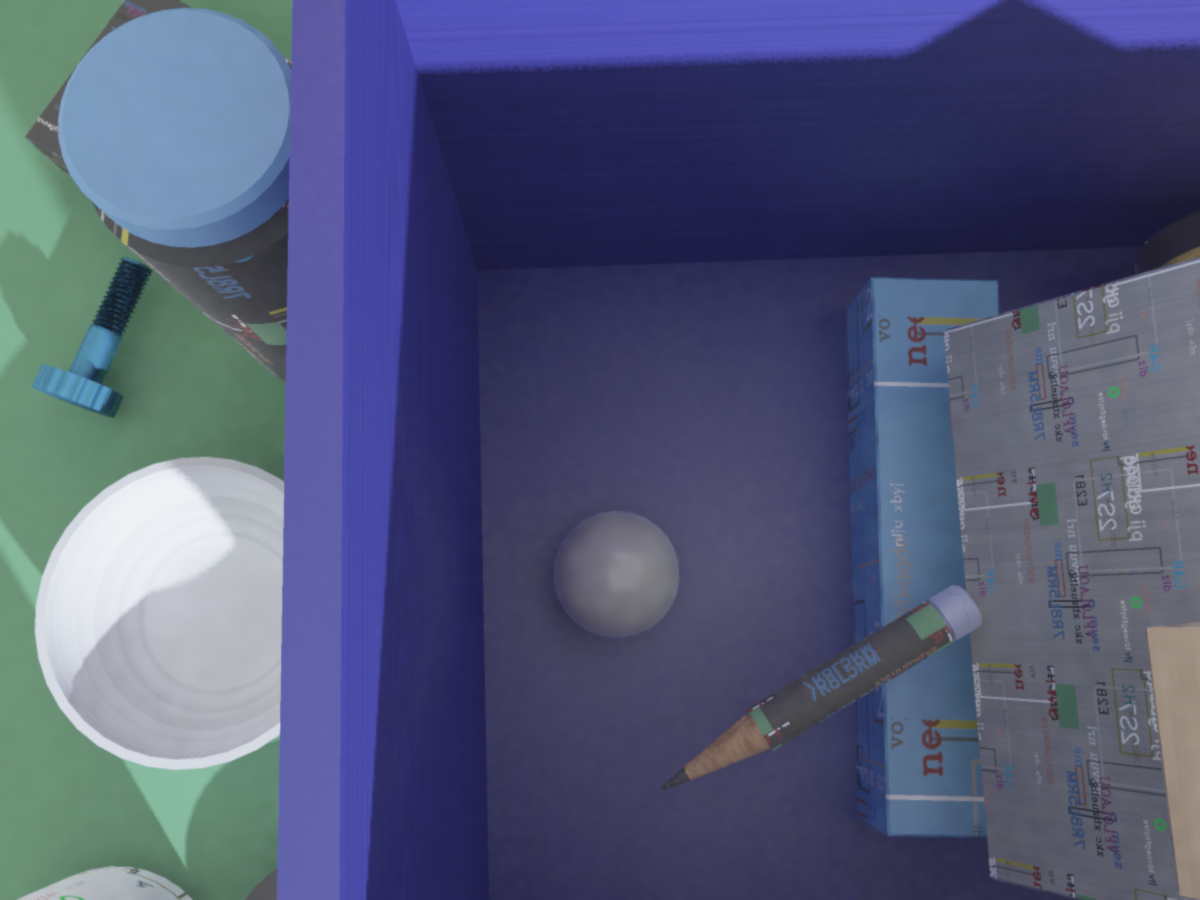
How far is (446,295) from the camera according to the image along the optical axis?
305 mm

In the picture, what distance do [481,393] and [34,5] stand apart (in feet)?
0.81

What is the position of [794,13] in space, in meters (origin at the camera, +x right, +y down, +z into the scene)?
(0.046, -0.102, 0.246)

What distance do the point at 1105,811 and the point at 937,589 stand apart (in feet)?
0.28

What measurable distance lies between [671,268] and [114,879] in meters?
0.28

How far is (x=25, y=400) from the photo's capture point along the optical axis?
393 mm

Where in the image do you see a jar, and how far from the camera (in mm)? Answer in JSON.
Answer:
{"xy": [192, 162], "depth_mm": 247}

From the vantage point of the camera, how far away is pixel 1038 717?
0.953ft

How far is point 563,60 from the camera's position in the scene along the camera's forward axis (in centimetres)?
26.2

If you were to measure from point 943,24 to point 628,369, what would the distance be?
17.4 cm

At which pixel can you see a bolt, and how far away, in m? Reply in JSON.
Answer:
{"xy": [99, 346], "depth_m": 0.377}

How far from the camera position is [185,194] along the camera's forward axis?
0.25 metres

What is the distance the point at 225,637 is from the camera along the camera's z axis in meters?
0.37

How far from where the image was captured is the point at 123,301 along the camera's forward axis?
1.255 feet

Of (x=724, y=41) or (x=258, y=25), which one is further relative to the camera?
(x=258, y=25)

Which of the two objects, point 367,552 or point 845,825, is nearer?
point 367,552

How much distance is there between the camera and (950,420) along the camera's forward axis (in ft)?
1.15

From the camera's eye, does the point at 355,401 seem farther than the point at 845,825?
No

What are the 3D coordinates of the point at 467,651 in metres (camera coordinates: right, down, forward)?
(-0.041, 0.062, 0.323)
